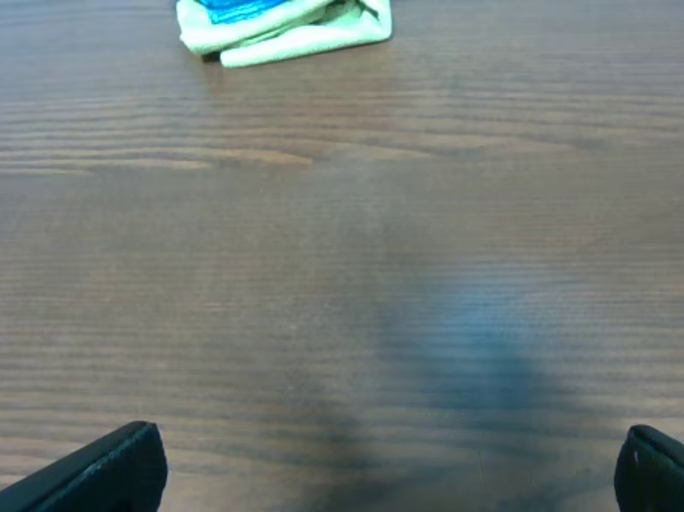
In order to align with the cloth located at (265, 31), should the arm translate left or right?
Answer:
left
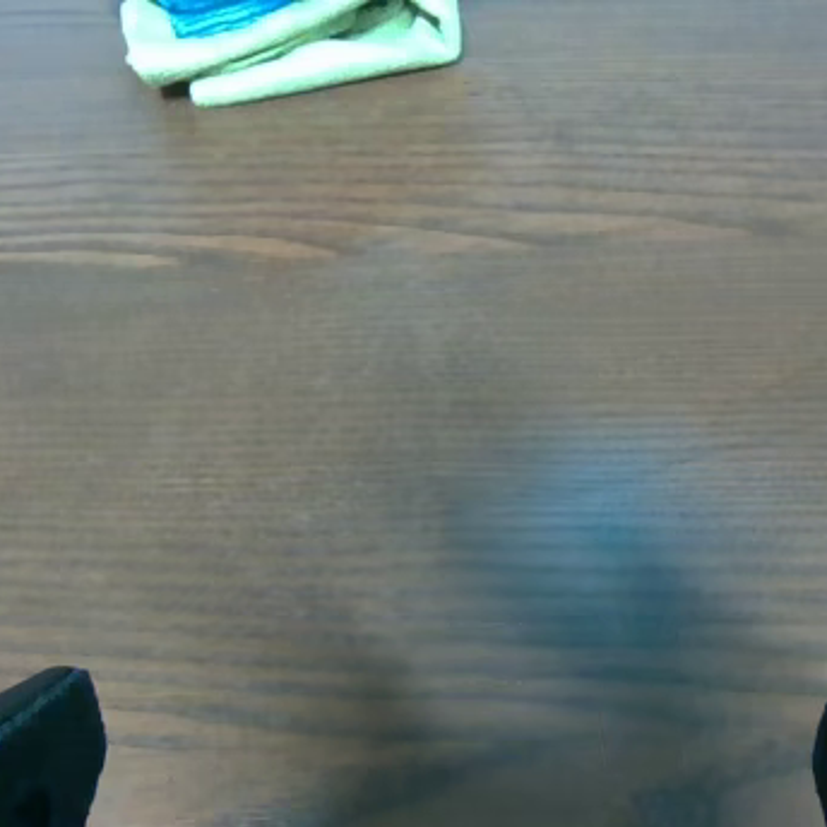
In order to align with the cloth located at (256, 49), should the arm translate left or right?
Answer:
left
